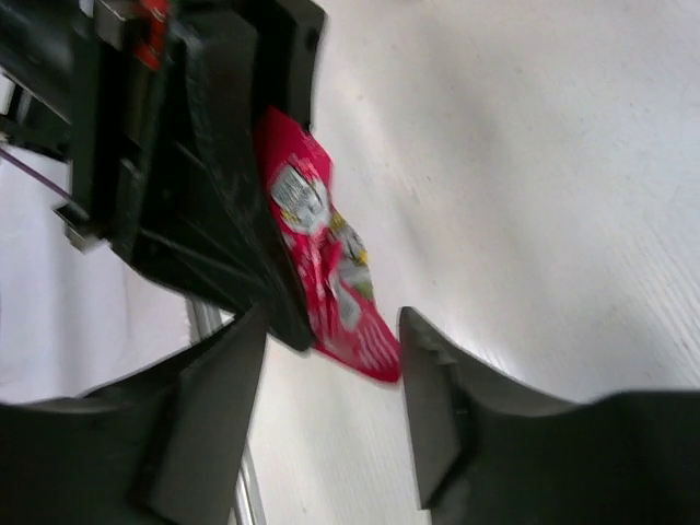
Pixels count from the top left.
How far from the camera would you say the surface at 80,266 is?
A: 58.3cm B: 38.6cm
A
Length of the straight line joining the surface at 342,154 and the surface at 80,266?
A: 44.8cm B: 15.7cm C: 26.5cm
A
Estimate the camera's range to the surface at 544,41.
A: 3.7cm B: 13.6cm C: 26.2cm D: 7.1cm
C
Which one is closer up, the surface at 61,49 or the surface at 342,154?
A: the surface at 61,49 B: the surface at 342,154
A
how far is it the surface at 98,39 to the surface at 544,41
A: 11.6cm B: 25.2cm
B
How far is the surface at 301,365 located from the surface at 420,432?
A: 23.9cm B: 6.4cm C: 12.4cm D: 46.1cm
A
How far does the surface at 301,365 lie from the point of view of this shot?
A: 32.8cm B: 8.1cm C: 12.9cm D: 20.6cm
A
